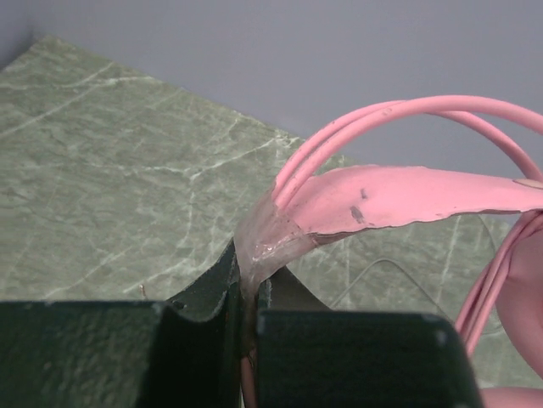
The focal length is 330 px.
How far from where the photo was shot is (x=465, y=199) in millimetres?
110

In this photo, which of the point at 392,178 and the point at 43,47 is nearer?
the point at 392,178

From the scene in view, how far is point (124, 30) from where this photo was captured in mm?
504

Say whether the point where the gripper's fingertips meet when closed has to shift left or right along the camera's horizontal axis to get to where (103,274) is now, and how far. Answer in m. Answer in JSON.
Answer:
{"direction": "left", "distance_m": 0.190}

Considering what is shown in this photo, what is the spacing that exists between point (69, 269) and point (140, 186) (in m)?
0.135

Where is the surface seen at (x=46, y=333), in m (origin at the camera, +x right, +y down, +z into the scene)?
(-0.023, 0.013, 0.033)

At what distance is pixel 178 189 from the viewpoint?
0.468 metres

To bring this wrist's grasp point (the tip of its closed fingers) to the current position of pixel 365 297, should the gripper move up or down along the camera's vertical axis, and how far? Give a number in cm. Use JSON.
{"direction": "down", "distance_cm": 10.9}

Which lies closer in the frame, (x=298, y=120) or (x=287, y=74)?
(x=287, y=74)

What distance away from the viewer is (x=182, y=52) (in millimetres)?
508

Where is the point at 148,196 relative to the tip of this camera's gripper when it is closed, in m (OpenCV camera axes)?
(-0.160, -0.030, 0.301)

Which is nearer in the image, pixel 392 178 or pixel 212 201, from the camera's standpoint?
pixel 392 178

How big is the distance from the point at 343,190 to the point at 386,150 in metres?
0.486

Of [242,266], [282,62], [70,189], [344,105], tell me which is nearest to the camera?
[242,266]

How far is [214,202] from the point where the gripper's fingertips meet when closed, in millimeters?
333

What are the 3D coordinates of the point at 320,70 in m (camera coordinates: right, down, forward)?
(0.071, -0.193, 0.473)

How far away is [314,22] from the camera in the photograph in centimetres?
42.1

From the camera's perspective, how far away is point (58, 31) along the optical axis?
538 mm

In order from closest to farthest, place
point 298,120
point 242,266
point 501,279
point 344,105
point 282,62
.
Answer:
point 242,266 → point 501,279 → point 282,62 → point 344,105 → point 298,120

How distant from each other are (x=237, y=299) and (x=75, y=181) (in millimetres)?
432

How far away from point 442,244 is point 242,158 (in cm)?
35.7

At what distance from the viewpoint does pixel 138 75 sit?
552 millimetres

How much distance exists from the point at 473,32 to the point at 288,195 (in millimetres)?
405

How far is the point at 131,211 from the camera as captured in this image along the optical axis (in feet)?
1.426

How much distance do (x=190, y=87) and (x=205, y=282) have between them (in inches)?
20.77

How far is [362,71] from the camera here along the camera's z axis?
1.499 ft

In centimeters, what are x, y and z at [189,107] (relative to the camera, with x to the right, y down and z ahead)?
(-13.3, -16.2, 54.7)
